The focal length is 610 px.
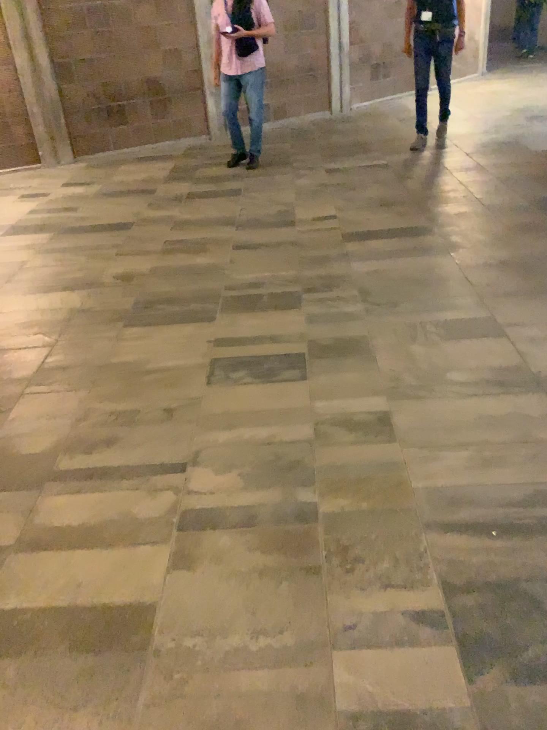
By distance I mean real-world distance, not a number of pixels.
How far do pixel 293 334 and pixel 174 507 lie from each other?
1236 millimetres

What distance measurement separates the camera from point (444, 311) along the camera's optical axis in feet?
10.0

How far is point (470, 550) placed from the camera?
173 centimetres

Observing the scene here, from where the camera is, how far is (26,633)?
1.62 m

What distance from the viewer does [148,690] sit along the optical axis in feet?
4.74

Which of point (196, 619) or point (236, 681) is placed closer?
point (236, 681)

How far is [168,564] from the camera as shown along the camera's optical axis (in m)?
1.78

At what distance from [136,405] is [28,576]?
2.90 ft

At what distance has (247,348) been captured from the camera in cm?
289

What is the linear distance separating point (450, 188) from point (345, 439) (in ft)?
11.1

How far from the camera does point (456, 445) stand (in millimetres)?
2137

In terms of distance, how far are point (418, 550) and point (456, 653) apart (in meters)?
0.33

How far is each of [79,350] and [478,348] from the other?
6.22 feet

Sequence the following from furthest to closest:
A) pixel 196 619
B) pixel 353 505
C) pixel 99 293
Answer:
pixel 99 293 > pixel 353 505 > pixel 196 619

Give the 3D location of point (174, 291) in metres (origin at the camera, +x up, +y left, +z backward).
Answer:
(0.39, 0.58, -3.56)

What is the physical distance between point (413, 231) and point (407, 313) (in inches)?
50.1

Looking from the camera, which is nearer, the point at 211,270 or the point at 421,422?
the point at 421,422

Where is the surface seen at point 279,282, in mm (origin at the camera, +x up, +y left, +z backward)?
(436, -40, -3545)

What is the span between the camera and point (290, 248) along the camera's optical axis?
403 centimetres

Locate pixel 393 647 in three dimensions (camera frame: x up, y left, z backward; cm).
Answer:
(-71, -30, -149)

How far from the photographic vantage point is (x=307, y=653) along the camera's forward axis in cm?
150

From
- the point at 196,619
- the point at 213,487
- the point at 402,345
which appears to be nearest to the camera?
the point at 196,619

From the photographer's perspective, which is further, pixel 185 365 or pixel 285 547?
pixel 185 365
